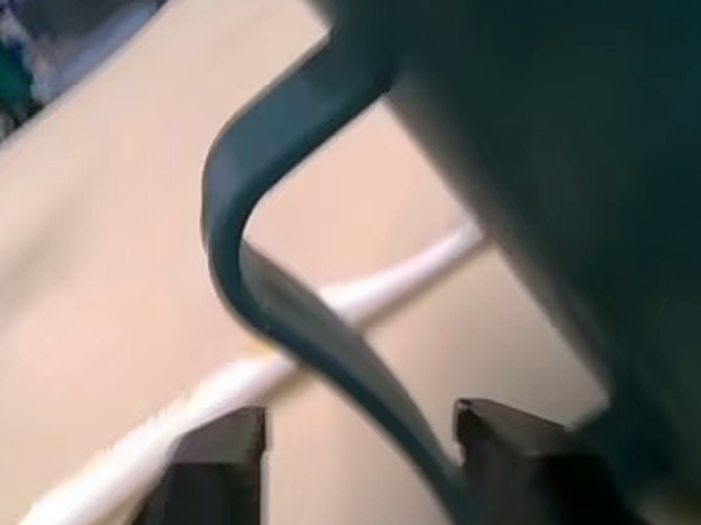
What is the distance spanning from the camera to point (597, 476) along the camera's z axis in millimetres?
75

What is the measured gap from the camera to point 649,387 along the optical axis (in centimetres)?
9.3

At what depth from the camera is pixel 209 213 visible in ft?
0.26

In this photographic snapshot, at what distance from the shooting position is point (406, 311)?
17.9 centimetres

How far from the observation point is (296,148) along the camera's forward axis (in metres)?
0.08

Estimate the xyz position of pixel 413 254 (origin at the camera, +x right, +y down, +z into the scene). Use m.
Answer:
(0.014, -0.001, 0.191)

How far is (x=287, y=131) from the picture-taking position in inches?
3.10

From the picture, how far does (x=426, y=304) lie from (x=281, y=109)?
10.2 cm

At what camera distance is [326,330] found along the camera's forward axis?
0.09m

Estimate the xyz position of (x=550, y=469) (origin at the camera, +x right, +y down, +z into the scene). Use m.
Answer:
(0.018, 0.018, 0.074)

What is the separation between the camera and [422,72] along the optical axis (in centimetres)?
7.9

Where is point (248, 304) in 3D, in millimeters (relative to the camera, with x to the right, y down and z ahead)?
(-10, 4, 80)

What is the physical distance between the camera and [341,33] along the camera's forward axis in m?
0.08
